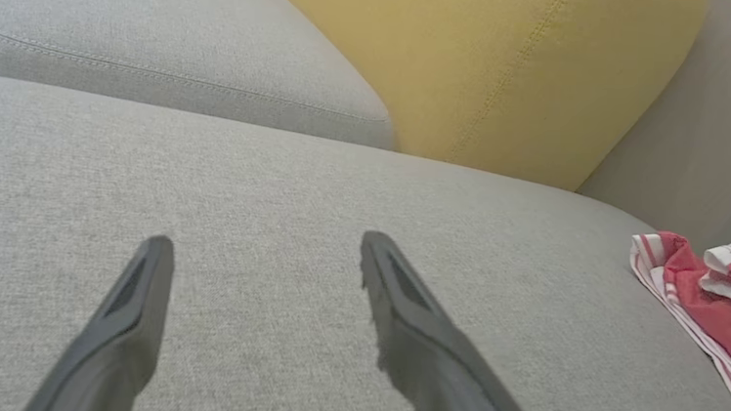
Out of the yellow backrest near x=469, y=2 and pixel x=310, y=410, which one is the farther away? the yellow backrest near x=469, y=2
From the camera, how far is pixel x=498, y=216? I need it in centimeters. 42.0 cm
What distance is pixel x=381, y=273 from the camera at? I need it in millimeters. 94 mm
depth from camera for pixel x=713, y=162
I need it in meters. 0.742 m
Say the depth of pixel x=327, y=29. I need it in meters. 0.945 m
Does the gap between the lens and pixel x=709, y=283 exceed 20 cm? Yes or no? yes
